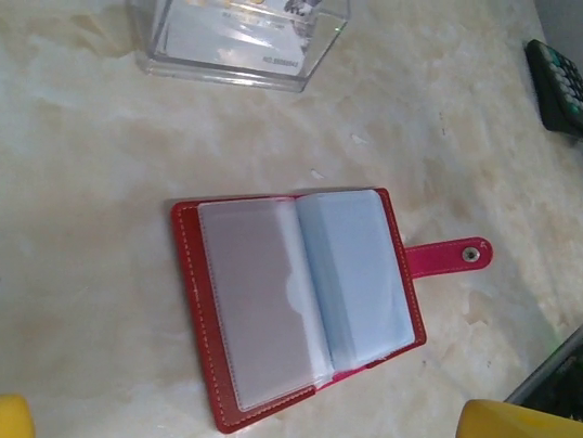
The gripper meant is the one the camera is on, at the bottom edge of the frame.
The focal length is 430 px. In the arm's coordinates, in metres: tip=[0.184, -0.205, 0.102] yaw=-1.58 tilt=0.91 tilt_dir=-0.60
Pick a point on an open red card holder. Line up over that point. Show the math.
Open red card holder: at (297, 305)
Spot straight below the gripper: (109, 399)
Offset right in the picture: about 0.087 m
Offset up in the picture: about 0.045 m
Picture right, in the arm's axes = (cos(yaw), sin(yaw)) = (cos(-1.58), sin(-1.58)) = (-0.009, -1.000)
Picture up, in the arm's axes = (-sin(yaw), cos(yaw)) = (1.000, -0.009)
Move = offset right * picture right + offset up * picture up = 0.087 * (-0.009, -1.000) + 0.045 * (1.000, -0.009) = (0.044, -0.087) m
New position = tip + move = (0.184, -0.205) + (0.044, -0.087) = (0.228, -0.292) m
Length of the move = sqrt(0.044^2 + (-0.087)^2) = 0.097 m
Lined up before the move (within 0.02 m)? 0.097 >= 0.02, so no
